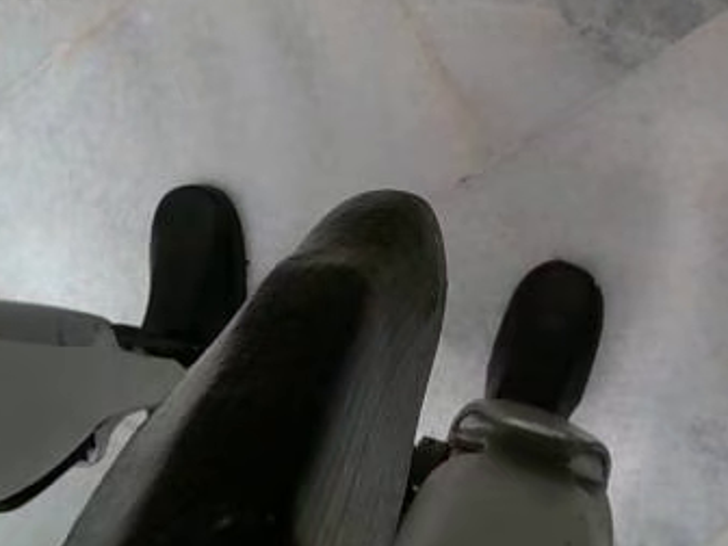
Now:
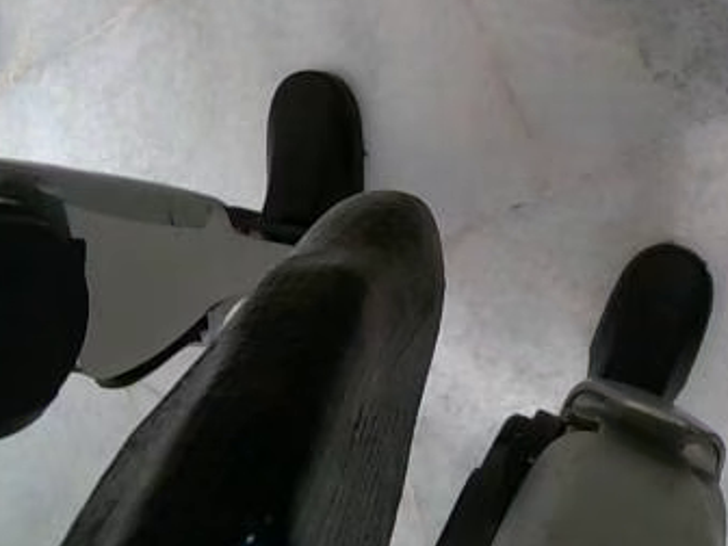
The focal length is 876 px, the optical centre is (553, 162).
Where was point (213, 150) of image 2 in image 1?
[162, 172]
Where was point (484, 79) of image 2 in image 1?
[417, 60]
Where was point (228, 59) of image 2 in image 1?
[166, 80]
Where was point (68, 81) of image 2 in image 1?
[11, 126]
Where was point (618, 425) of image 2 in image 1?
moved
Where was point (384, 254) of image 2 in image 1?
on the gripper
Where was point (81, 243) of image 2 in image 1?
moved
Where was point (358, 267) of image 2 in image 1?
on the gripper
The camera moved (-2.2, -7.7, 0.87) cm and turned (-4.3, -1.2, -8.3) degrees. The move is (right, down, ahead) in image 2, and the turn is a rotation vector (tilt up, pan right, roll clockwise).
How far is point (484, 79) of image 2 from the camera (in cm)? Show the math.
In image 1: (417, 60)
Lens distortion: small
Corrected for the turn = (417, 60) rotated by (4.3, 1.2, 8.3) degrees = (455, -24)
Parallax in y = -24 - 79 = -103 px
Pixels from centre = -24 - 162 = -186 px
Depth = (focal length * move down - pixels from centre * move ahead) / parallax = (876 * (-7.7) - (-186) * 0.87) / (-103) = (-6745.2 - (-161.82)) / (-103) = -6583.38 / (-103) = 63.9 cm
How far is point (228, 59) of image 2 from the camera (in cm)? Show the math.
In image 1: (166, 80)
Lens distortion: small
Corrected for the turn = (166, 80) rotated by (4.3, 1.2, 8.3) degrees = (204, -40)
Parallax in y = -40 - 59 = -99 px
Pixels from centre = -40 - 162 = -202 px
Depth = (focal length * move down - pixels from centre * move ahead) / parallax = (876 * (-7.7) - (-202) * 0.87) / (-99) = (-6745.2 - (-175.74)) / (-99) = -6569.46 / (-99) = 66.4 cm
